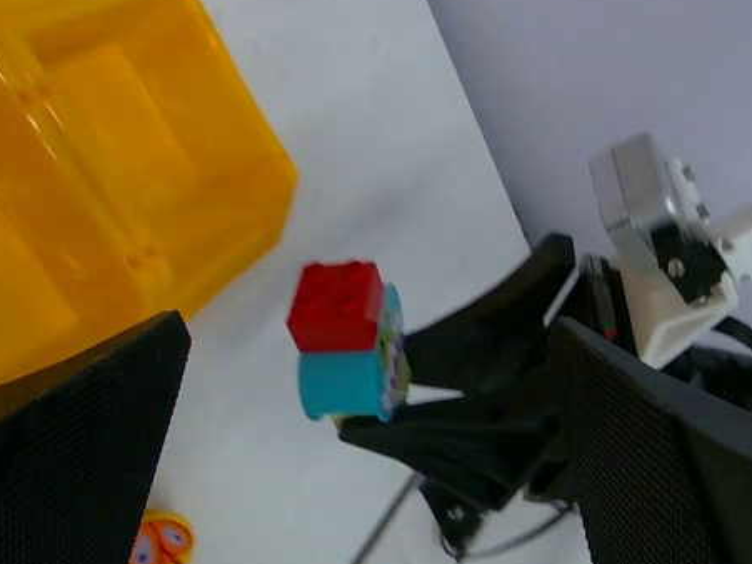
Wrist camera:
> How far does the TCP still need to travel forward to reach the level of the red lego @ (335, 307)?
5.9 centimetres
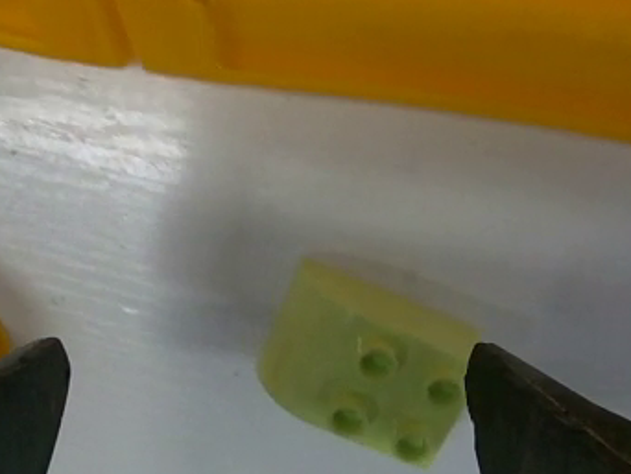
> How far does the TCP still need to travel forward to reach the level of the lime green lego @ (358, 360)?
0.7 centimetres
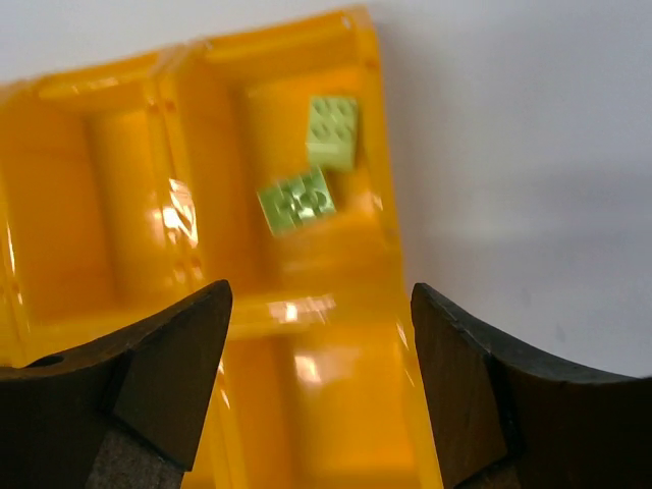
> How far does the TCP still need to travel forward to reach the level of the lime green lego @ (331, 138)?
13.9 centimetres
